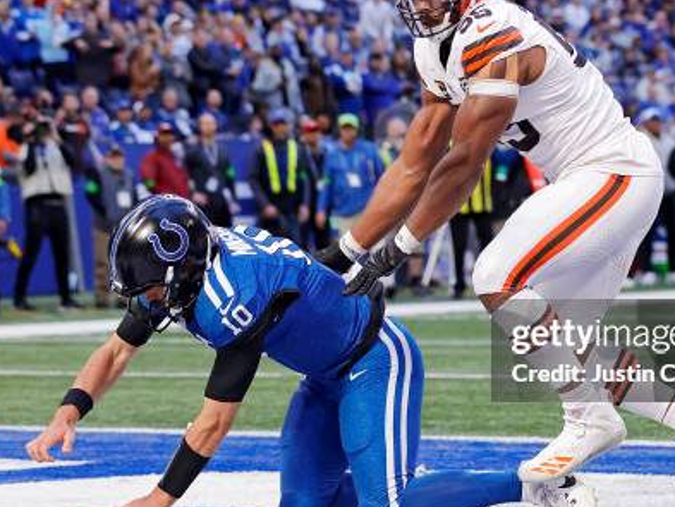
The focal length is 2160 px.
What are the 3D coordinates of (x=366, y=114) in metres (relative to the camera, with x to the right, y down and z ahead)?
(0.33, -1.59, 24.63)

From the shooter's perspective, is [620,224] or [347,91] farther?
[347,91]

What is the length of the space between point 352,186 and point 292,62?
12.4ft

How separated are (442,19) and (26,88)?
1523 centimetres

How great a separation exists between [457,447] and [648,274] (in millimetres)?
16568

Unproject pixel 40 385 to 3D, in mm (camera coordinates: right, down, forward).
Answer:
(-1672, 744, 12191)

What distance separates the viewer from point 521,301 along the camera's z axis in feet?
21.5

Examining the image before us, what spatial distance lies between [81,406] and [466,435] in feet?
11.1

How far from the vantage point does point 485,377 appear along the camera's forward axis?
492 inches

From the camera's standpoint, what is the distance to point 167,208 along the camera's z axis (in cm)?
593

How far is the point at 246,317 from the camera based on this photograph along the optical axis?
231 inches

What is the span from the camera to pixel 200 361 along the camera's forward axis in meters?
14.0

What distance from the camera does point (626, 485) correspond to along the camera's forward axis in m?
7.38

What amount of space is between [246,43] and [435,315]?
658cm

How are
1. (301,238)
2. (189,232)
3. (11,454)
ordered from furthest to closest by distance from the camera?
1. (301,238)
2. (11,454)
3. (189,232)

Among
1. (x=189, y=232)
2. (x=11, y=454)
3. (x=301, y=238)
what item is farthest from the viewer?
(x=301, y=238)

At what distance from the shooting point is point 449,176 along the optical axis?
6.59 m

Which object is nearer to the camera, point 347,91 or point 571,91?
point 571,91

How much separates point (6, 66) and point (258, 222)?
3.16 m

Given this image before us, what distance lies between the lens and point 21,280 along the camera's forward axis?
1928 cm

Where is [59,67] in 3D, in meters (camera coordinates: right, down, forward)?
(-2.82, -1.88, 21.94)

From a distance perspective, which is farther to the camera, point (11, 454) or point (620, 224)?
point (11, 454)

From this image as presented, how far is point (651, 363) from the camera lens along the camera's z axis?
519 inches
